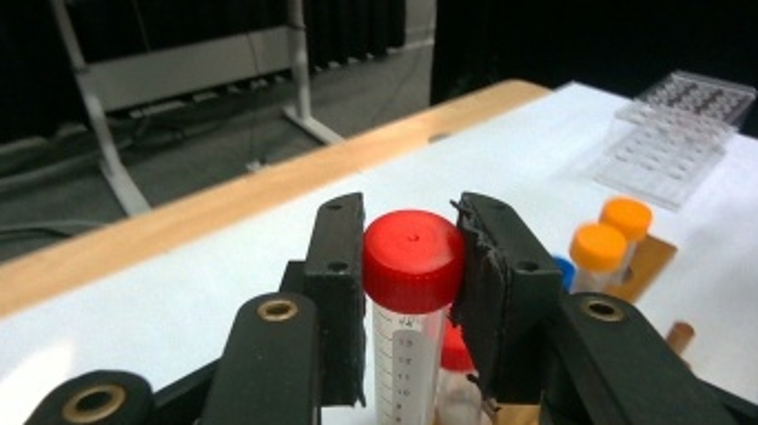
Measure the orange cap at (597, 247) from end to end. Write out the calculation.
Real size ≈ 2.0 cm
Edge pixels: (572, 239), (622, 256)
Size in pixels = sqrt((622 - 572)^2 + (256 - 239)^2) = 53 px
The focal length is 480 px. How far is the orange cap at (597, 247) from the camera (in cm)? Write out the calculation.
Depth = focal length * real size / size in pixels = 480 * 2.0 / 53 = 18.1 cm
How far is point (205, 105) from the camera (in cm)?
218.3
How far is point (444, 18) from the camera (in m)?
1.526
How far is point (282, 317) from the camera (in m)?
0.068
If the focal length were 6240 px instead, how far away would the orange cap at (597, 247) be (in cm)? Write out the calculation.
Depth = focal length * real size / size in pixels = 6240 * 2.0 / 53 = 235.5 cm
